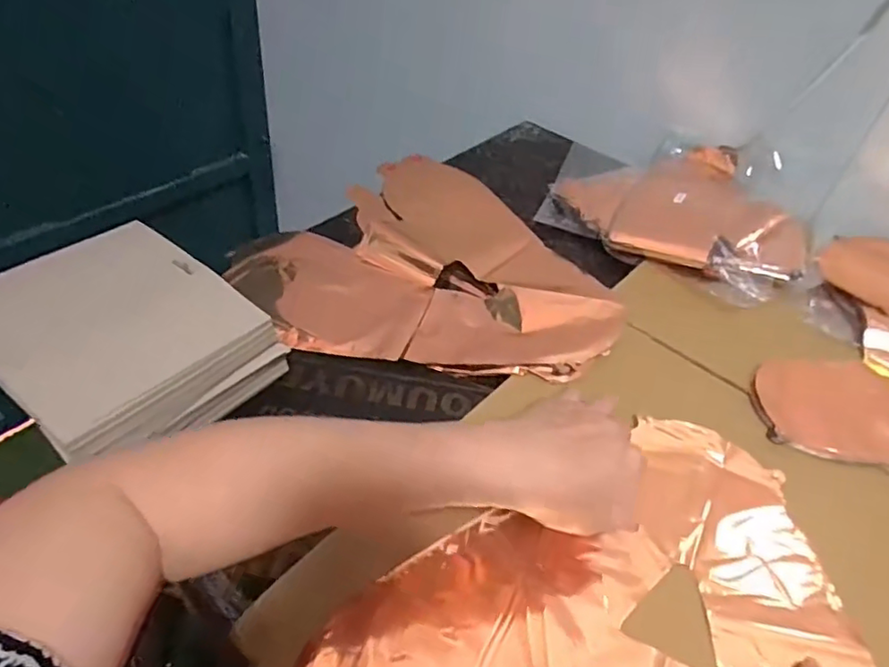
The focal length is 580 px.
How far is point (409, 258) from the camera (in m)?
0.626
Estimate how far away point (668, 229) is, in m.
0.731
